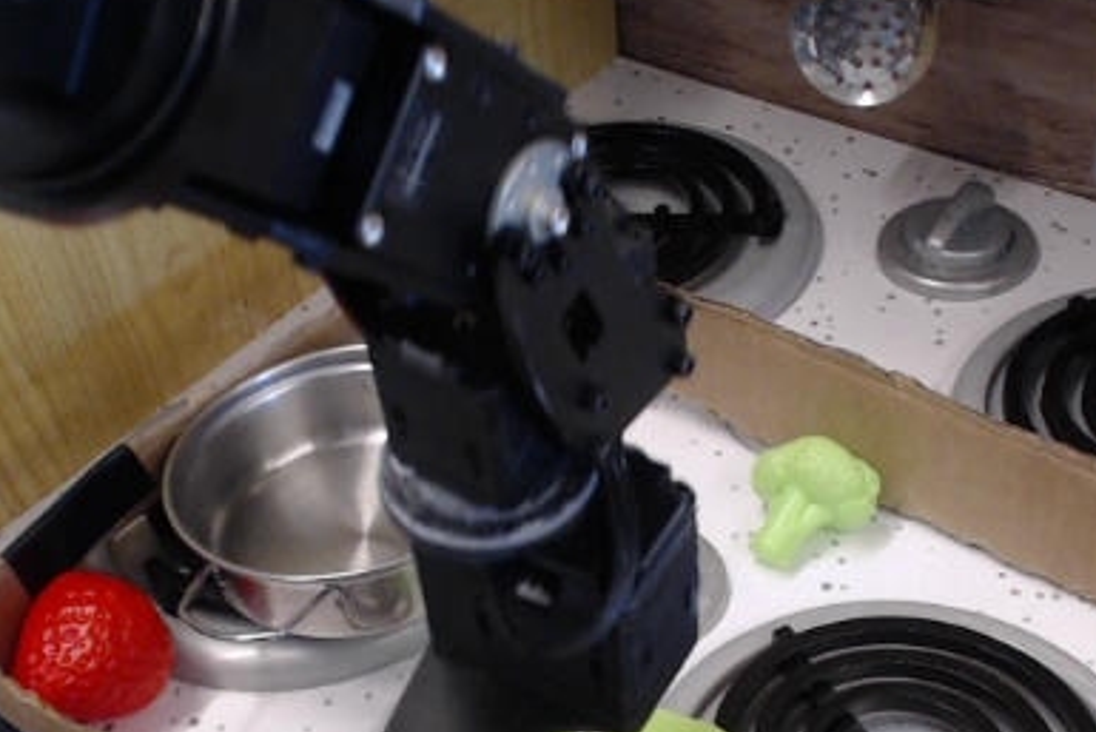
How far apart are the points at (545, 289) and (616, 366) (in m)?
0.032
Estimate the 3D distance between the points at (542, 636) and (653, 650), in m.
0.020
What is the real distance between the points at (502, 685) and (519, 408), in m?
0.070
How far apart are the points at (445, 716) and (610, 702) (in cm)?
3.2
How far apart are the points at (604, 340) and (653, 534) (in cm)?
3.7
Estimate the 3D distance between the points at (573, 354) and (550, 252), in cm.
2.3
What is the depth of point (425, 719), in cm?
32.7
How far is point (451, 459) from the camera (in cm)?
29.3
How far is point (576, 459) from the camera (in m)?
0.306
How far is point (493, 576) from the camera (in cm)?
30.8
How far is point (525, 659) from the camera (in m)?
0.324
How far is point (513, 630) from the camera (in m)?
0.318
